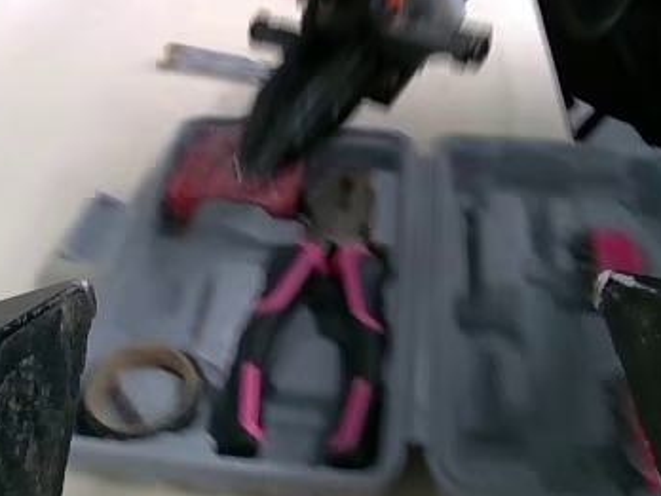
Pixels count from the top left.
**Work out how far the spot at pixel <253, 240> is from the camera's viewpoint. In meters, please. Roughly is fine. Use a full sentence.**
The distance from the camera to the spot at pixel <253, 240> is 0.31 meters.

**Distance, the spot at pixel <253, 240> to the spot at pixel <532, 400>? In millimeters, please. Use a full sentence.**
The spot at pixel <253, 240> and the spot at pixel <532, 400> are 127 millimeters apart.

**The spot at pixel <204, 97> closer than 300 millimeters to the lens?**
no

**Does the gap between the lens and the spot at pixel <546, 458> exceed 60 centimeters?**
no

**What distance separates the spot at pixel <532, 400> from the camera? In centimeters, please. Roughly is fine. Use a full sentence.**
In this image, the depth of the spot at pixel <532, 400> is roughly 27 centimeters.

